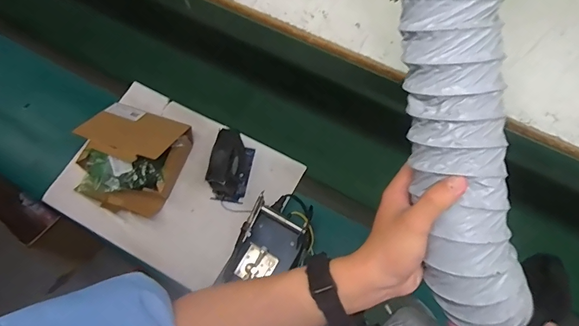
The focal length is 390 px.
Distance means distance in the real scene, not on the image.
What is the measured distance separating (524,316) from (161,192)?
0.708 metres

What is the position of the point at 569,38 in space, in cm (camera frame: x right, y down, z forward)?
(32.6, -14.5, 44.6)

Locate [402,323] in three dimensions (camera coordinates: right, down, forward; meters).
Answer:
(0.152, 0.215, 0.529)

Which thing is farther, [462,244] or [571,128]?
[571,128]

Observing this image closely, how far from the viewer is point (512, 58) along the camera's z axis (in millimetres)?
440

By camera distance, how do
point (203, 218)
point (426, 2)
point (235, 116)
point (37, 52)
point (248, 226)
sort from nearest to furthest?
point (426, 2) < point (248, 226) < point (203, 218) < point (235, 116) < point (37, 52)

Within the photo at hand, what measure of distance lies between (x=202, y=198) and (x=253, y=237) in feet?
0.571

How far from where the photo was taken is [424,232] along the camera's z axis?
1.101 ft

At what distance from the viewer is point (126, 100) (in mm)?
1020

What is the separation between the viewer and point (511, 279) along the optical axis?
0.335 meters

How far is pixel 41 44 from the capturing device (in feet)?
4.267

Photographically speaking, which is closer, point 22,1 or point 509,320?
point 509,320

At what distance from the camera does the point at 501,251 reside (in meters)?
0.328

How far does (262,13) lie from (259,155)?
480 millimetres

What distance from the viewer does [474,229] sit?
1.054 ft

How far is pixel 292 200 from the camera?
89.2 centimetres

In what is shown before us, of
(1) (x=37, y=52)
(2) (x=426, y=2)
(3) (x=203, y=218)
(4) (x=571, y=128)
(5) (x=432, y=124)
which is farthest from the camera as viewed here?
(1) (x=37, y=52)

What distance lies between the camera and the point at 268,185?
35.18 inches

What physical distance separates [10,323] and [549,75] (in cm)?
55.1

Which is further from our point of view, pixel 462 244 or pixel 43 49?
pixel 43 49

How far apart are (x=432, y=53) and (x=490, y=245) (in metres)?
0.164

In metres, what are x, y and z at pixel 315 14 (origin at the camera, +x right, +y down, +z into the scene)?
(0.031, -0.182, 0.478)

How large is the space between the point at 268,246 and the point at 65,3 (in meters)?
1.030
